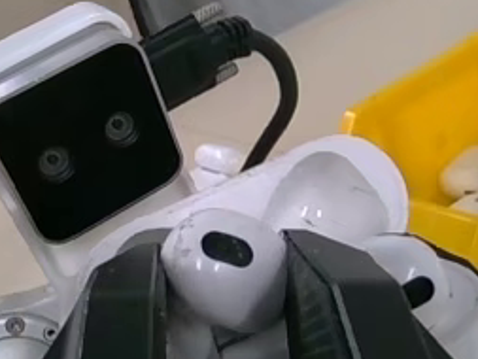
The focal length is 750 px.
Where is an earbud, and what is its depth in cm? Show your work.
Location: (221, 256)
Edge pixels: (222, 210), (222, 325)
Size in the image = 325 − 210 = 115 px
True size ≈ 1.5 cm
Distance from the camera = focal length × true size / size in the image = 750 × 1.5 / 115 = 9.8 cm
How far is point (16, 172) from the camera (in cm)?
17.4
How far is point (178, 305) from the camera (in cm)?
9.5
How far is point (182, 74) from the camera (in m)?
0.19
